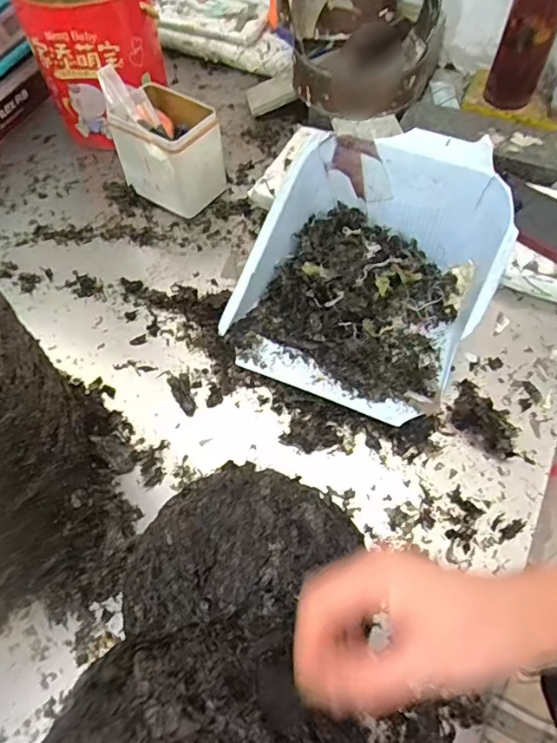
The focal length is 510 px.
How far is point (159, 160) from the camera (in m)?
0.60
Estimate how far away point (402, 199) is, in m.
0.45
